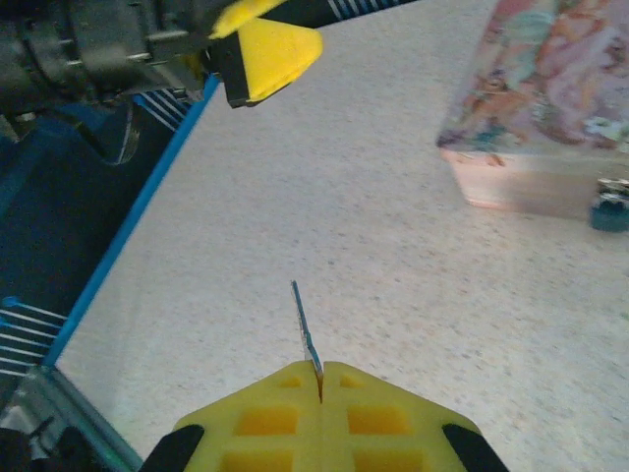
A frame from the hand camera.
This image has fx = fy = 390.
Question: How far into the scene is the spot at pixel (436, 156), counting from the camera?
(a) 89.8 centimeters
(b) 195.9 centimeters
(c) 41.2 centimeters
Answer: (c) 41.2 centimeters

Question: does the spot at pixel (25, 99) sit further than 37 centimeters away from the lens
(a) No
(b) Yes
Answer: (a) No

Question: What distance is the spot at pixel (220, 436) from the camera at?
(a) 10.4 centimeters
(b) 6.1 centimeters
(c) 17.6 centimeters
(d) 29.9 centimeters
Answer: (b) 6.1 centimeters

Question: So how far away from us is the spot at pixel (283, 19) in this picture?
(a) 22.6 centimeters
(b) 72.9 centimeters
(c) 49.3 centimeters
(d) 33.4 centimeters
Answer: (b) 72.9 centimeters

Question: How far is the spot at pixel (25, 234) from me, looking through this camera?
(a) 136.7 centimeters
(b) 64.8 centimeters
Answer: (b) 64.8 centimeters

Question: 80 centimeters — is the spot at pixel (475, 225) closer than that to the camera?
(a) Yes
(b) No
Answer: (a) Yes

